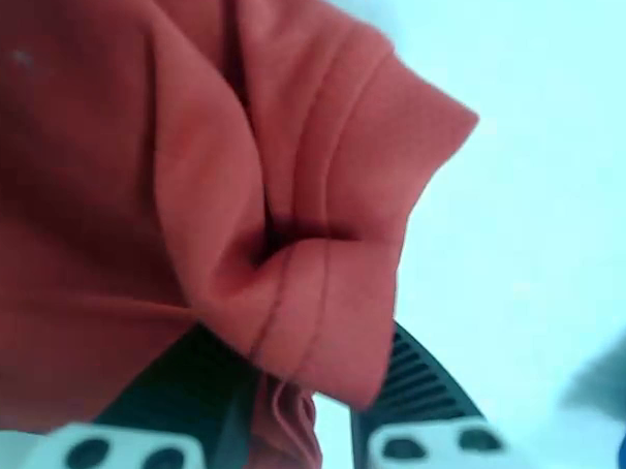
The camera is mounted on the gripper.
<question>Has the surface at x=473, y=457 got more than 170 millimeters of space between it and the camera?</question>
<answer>no</answer>
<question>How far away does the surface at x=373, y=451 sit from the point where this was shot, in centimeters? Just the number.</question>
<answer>7.3</answer>
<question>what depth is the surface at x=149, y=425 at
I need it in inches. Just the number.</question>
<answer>3.2</answer>
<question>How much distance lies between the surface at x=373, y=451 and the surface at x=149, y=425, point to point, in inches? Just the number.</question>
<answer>1.5</answer>
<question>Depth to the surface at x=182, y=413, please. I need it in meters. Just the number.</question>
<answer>0.084</answer>
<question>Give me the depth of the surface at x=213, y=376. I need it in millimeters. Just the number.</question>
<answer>94</answer>
